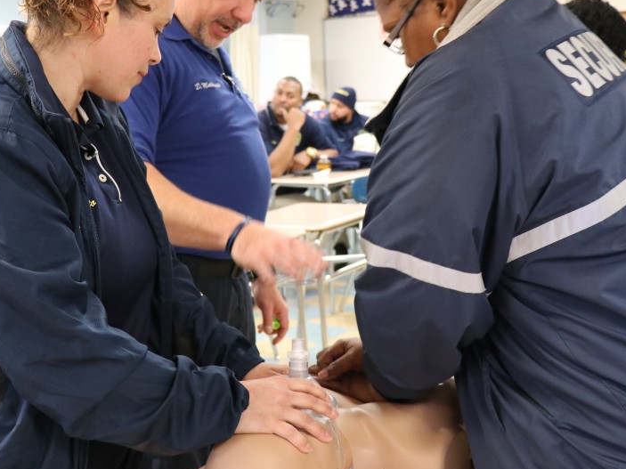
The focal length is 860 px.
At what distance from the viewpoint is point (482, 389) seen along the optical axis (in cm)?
124

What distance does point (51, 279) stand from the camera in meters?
1.08

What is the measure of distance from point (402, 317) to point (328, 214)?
342 centimetres

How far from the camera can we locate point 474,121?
3.74ft

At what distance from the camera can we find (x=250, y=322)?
2317 millimetres

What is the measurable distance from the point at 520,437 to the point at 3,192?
0.75 m

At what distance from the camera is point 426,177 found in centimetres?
114

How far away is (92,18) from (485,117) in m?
0.56

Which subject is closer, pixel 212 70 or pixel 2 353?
pixel 2 353

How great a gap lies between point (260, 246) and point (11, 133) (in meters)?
0.56

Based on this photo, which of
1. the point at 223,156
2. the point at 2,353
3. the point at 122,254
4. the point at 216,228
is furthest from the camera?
the point at 223,156

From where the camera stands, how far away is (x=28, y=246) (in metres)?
1.08

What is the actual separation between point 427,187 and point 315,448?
1.25 feet

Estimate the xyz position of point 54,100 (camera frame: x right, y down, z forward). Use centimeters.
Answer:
(-36, -19, 120)

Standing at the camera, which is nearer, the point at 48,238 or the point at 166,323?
the point at 48,238

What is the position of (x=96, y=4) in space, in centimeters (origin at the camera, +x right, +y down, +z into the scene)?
(-30, -32, 118)

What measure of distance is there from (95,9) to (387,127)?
460mm

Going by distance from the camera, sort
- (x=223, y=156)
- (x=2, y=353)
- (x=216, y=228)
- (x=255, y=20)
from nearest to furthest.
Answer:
(x=2, y=353) → (x=216, y=228) → (x=223, y=156) → (x=255, y=20)

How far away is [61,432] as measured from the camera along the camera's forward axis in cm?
119

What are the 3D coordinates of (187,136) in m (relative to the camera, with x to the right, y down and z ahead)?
(-0.30, -0.23, 2.01)

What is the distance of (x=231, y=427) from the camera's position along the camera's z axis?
1.17 meters

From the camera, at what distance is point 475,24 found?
124cm

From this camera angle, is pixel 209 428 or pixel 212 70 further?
pixel 212 70
